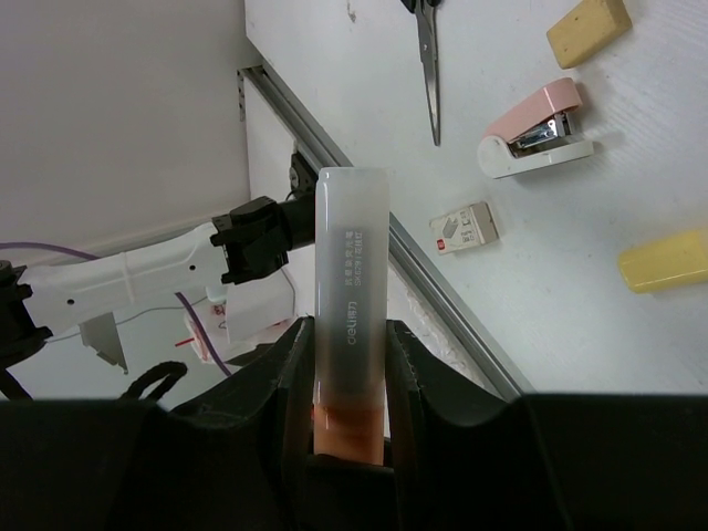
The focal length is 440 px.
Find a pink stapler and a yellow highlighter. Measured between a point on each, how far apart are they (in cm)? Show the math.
Pink stapler: pixel (532, 137), depth ≈ 24.0 cm
Yellow highlighter: pixel (669, 262), depth ≈ 19.9 cm
Gap across the image ≈ 8.4 cm
Depth gap = 24.0 - 19.9 = 4.1 cm
Distance = sqrt(gap across the image^2 + depth gap^2) = sqrt(8.4^2 + 4.1^2) = 9.3 cm
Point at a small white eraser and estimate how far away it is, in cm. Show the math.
Location: (468, 227)
Edge pixels: (457, 209), (469, 247)
Size in pixels = sqrt((469 - 457)^2 + (247 - 209)^2) = 40 px
Real size ≈ 3.0 cm
Depth = focal length * real size / size in pixels = 440 * 3.0 / 40 = 33.0 cm
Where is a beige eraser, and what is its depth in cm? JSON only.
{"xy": [595, 22], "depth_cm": 20.0}
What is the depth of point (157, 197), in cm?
77.9
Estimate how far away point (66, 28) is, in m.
0.54
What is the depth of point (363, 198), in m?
0.13
